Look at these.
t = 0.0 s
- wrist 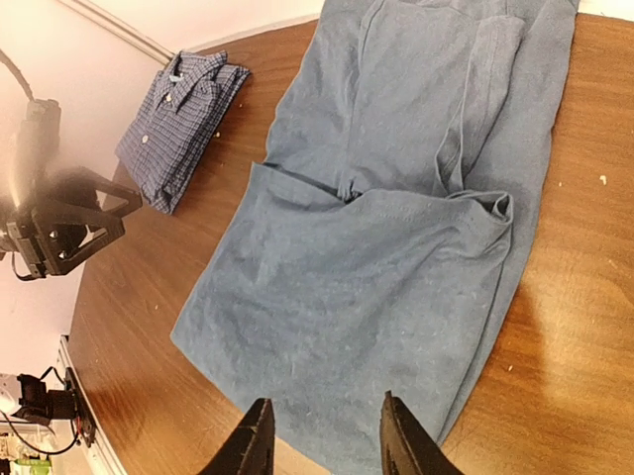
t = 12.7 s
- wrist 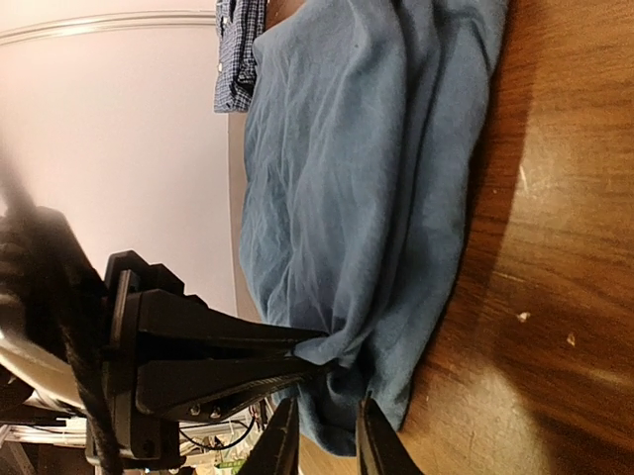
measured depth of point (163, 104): 64.8 cm
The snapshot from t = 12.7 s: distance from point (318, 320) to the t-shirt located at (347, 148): 7.6 cm
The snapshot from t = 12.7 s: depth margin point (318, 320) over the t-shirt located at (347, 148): 3.5 cm
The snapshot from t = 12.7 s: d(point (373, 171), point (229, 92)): 31.6 cm
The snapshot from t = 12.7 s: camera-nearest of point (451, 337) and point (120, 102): Point (451, 337)
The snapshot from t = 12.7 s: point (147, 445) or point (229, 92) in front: Point (147, 445)
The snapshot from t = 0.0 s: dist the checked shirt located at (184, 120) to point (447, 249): 38.4 cm
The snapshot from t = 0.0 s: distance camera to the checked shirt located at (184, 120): 42.0 cm
